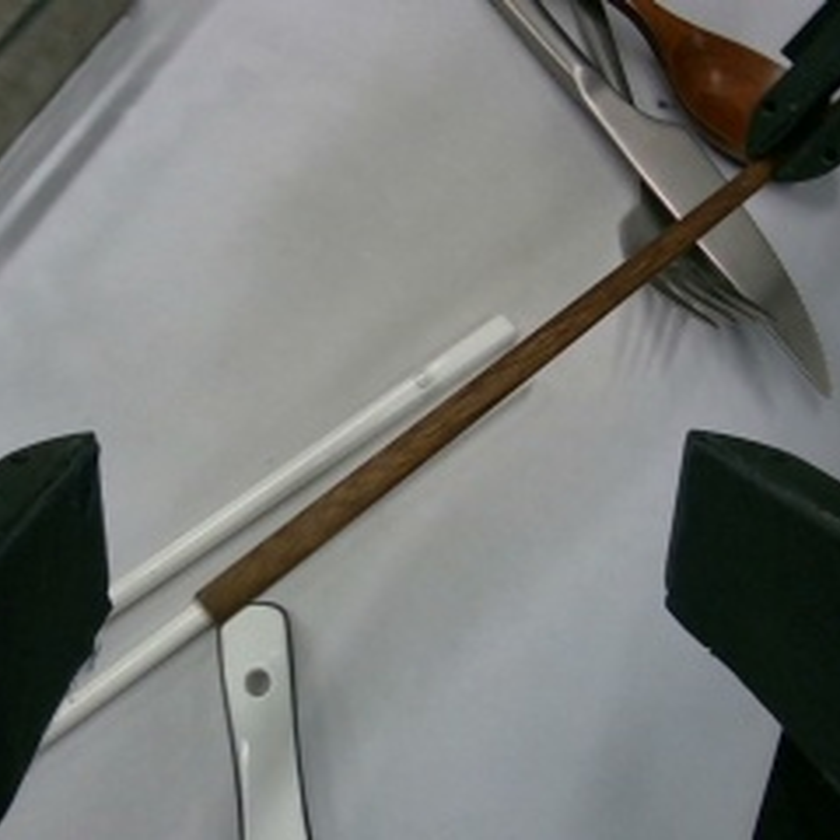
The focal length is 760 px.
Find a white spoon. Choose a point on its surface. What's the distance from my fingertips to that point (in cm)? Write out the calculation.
Where the fingertips would meet: at (393, 471), depth ≈ 11.4 cm
White spoon: at (267, 726), depth ≈ 17.0 cm
Ahead = object depth − fingertip depth = 17.0 − 11.4 = 5.6 cm
Right of the fingertips ≈ -2.3 cm
Down from the fingertips ≈ 6.1 cm
Distance = √(ahead² + right² + down²) = √(5.6² + (-2.3)² + 6.1²) = 8.6 cm
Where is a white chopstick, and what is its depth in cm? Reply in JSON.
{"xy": [323, 460], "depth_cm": 20.4}
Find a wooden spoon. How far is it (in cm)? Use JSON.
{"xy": [708, 61], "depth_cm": 24.1}
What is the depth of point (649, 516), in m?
0.20
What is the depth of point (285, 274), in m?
0.23
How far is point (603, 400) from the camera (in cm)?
21.5
